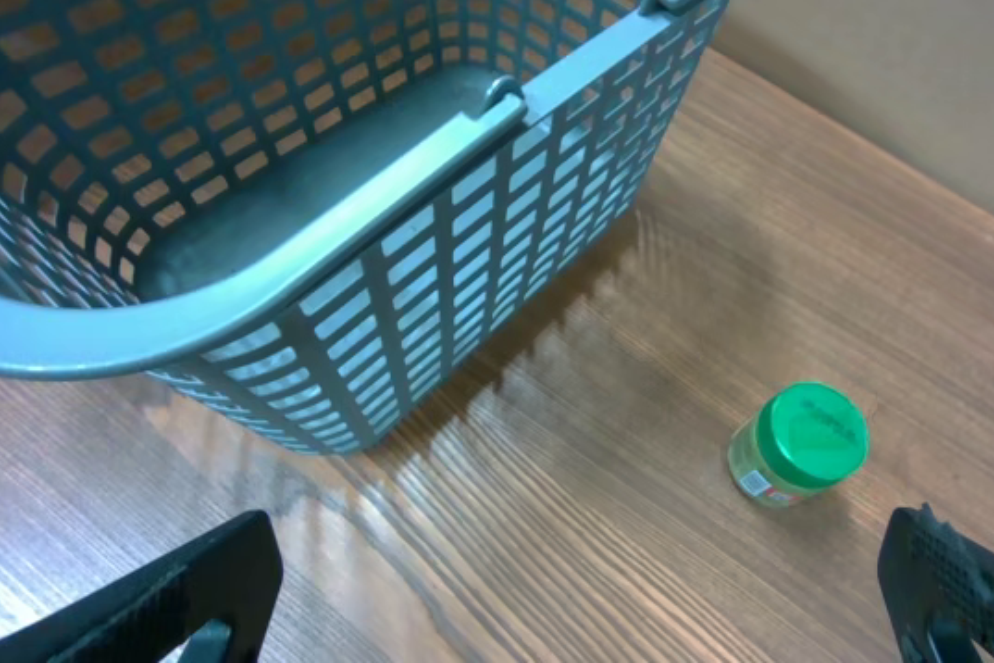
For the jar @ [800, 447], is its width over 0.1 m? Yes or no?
No.
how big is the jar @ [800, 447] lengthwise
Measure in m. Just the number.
0.095
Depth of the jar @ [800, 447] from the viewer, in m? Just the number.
0.374
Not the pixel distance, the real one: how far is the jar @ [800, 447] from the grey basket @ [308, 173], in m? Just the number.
0.440
